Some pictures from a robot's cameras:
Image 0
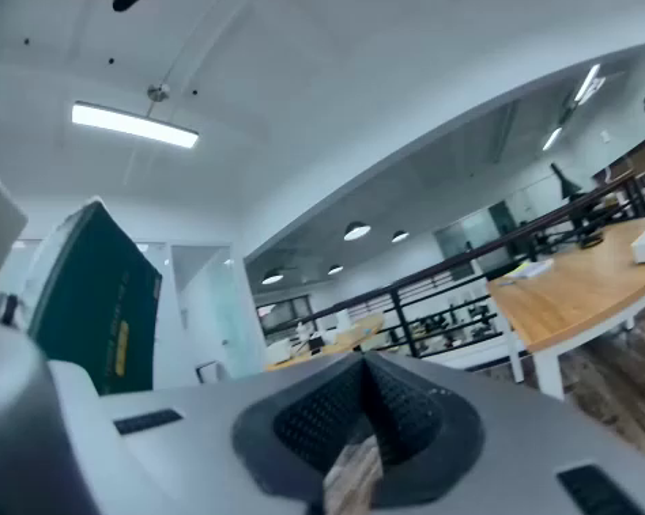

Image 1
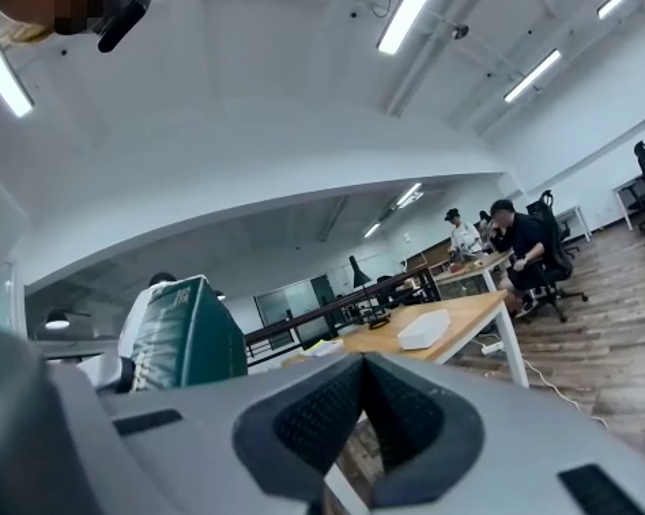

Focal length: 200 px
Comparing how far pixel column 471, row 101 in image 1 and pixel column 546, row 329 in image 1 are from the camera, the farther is pixel column 471, row 101 in image 1.
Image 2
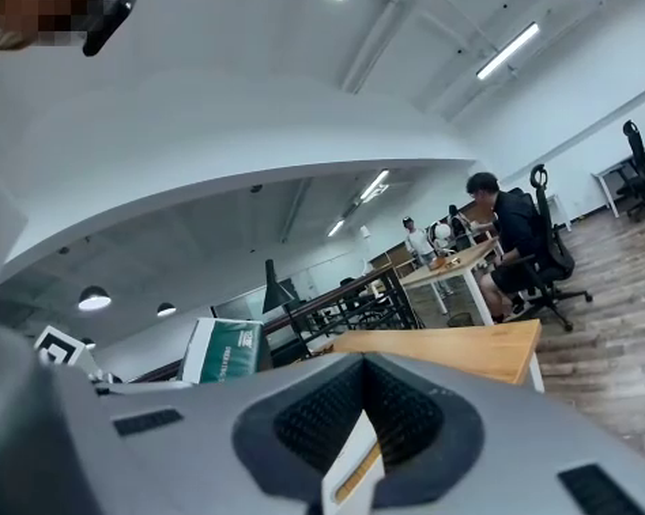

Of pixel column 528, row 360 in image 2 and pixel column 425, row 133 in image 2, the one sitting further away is pixel column 425, row 133 in image 2.
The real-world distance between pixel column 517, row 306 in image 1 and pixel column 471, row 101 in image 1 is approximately 12.0 ft.
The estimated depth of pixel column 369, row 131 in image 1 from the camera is 8.3 ft.
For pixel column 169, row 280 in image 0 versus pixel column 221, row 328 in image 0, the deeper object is pixel column 221, row 328 in image 0.
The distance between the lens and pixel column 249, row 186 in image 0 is 8.8 ft.
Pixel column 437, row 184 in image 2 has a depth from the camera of 14.3 ft.
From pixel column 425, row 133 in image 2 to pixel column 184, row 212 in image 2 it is 15.2 ft.
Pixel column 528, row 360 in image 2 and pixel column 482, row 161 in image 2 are 15.3 ft apart.
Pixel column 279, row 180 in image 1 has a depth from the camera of 6.7 ft.
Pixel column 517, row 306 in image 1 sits 5.2 ft from the camera.
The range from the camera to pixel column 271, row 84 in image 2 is 6.4 ft.
